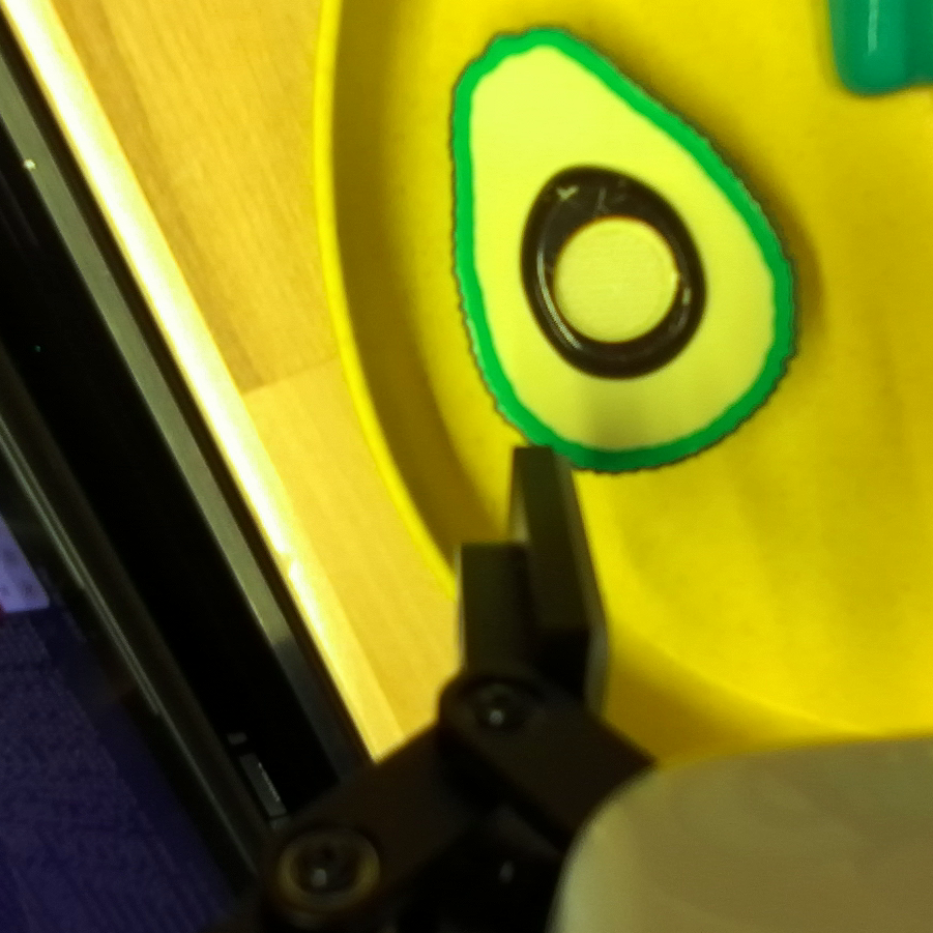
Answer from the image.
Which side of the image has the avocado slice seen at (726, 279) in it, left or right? Right
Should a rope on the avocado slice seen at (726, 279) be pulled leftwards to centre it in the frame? Yes
